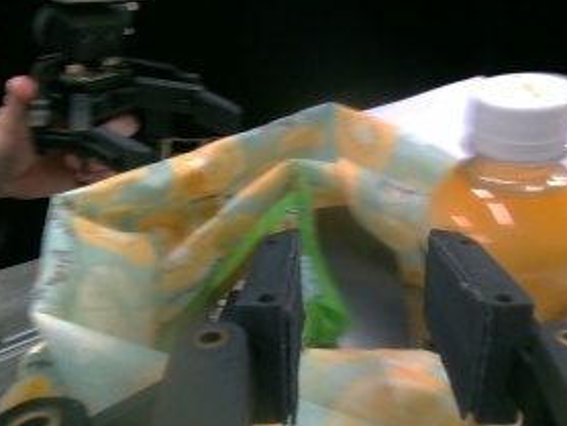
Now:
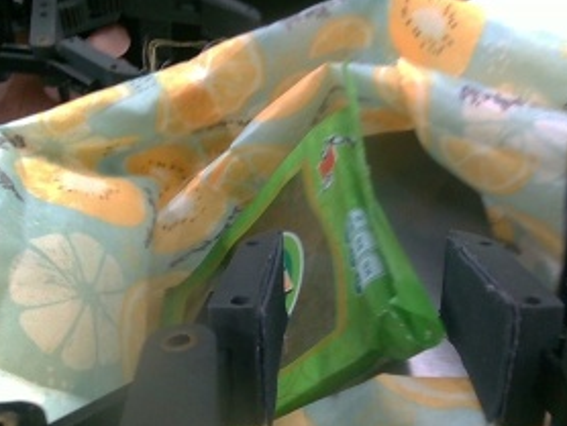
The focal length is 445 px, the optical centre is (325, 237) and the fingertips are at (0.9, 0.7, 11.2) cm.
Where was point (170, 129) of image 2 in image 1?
[174, 199]
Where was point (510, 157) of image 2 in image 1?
[410, 228]
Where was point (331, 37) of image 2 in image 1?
[294, 139]
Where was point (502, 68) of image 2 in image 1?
[406, 169]
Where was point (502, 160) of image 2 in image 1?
[405, 230]
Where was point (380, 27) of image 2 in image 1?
[329, 133]
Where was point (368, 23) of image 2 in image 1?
[321, 130]
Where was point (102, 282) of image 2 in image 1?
[130, 301]
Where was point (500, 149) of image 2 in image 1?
[404, 223]
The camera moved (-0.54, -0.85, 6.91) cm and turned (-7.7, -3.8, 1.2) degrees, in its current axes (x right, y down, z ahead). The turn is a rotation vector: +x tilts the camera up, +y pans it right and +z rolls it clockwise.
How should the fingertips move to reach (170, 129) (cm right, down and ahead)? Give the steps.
Same point in image 1: (174, 199)
Lens distortion: small
Without the rotation = (174, 199) rotated by (7.7, 3.8, -1.2) degrees = (202, 142)
Shift in x = 202 - 170 = 32 px
Pixels from centre = 202 - 325 = -123 px
Depth = (focal length * move right - pixels from centre * move ahead) / shift = (445 * (-0.54) - (-123) * 6.91) / 32 = (-240.3 - (-849.93)) / 32 = 609.63 / 32 = 19.1 cm
Right of the camera = (x - centre x) * depth / focal length = (170 - 325) * 19.1 / 445 = -6.7 cm
Down from the camera = (y - centre y) * depth / focal length = (129 - 237) * 19.1 / 445 = -4.6 cm
Offset = (right, down, depth) - fingertips = (-6.7, -4.6, 19.1) - (0.9, 0.7, 11.2) = (-7.6, -5.3, 7.9) cm
Would the fingertips close on that exact spot? no
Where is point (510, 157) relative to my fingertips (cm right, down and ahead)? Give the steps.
Same point in image 1: (410, 228)
Lens distortion: small
Without the rotation = (410, 228) rotated by (7.7, 3.8, -1.2) degrees = (441, 165)
Shift in x = 441 - 510 = -69 px
Pixels from centre = 441 - 325 = 116 px
Depth = (focal length * move right - pixels from centre * move ahead) / shift = (445 * (-0.54) - 116 * 6.91) / (-69) = (-240.3 - 801.56) / (-69) = -1041.86 / (-69) = 15.1 cm
Right of the camera = (x - centre x) * depth / focal length = (510 - 325) * 15.1 / 445 = 6.3 cm
Down from the camera = (y - centre y) * depth / focal length = (157 - 237) * 15.1 / 445 = -2.7 cm
Offset = (right, down, depth) - fingertips = (6.3, -2.7, 15.1) - (0.9, 0.7, 11.2) = (5.4, -3.4, 3.9) cm
Would the fingertips close on that exact spot? no
